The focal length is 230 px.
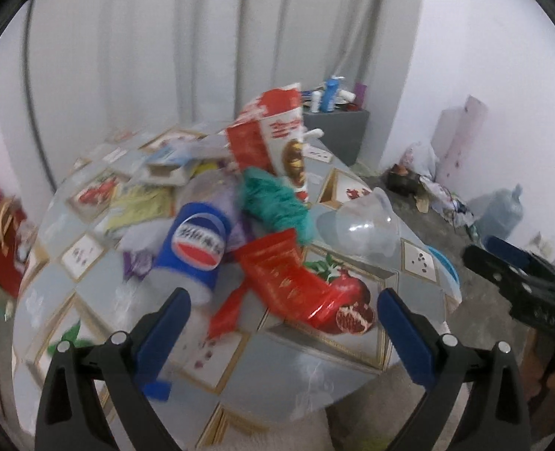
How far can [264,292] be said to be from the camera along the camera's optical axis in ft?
0.672

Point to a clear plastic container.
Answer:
(359, 224)

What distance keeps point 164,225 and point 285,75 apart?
47.98 inches

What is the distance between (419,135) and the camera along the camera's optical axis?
4.432 feet

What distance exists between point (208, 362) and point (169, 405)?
55 millimetres

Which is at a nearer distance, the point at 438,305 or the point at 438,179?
the point at 438,305

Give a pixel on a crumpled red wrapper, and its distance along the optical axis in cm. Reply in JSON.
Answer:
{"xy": [281, 280], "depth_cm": 20.8}

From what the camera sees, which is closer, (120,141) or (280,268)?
(280,268)

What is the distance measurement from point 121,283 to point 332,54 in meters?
1.584

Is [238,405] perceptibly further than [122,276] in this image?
No

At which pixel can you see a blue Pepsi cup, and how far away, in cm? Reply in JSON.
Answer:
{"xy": [195, 246], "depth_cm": 17.8}

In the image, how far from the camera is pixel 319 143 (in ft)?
1.660

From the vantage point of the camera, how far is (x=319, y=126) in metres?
1.027

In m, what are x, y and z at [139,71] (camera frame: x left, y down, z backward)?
(0.695, -0.777, -0.788)

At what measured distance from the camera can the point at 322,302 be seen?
20.6 centimetres

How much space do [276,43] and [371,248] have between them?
1.109 metres

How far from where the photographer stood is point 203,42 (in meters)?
0.783

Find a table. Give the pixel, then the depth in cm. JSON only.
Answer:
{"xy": [318, 358], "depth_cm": 17.3}

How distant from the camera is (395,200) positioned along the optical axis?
4.107 ft

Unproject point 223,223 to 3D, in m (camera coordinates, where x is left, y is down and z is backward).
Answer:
(0.052, -0.002, -0.214)

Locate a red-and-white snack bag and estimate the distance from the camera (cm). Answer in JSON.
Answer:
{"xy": [277, 139], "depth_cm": 27.1}

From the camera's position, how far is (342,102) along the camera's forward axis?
113.7 centimetres
